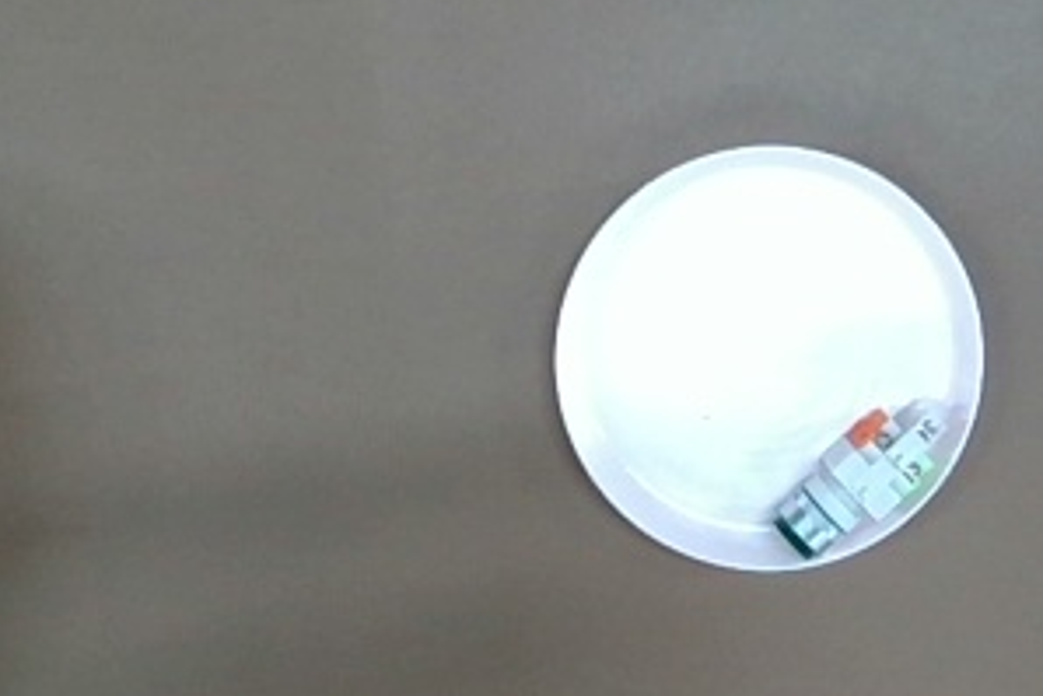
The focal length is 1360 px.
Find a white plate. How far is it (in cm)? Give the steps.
Location: (764, 299)
Edges: (558, 358), (981, 358)
Span in the image = 981 - 558 = 423 px
Physical span ~ 18.4 cm
Distance = focal length * physical span / span in the image = 1360 * 18.4 / 423 = 59.2 cm
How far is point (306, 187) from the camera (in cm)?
59.7
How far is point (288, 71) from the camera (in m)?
0.592
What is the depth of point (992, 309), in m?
0.597
